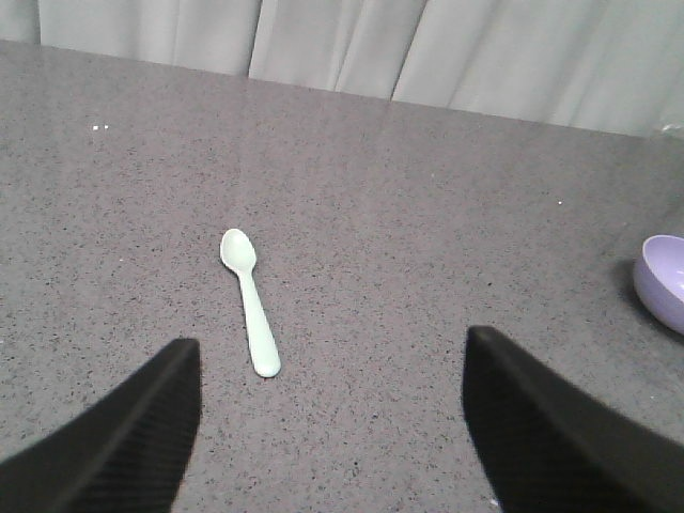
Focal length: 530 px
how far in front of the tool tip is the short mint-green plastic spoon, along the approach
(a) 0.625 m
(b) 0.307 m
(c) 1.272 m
(b)
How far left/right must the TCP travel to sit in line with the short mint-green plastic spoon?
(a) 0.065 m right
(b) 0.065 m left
(b)
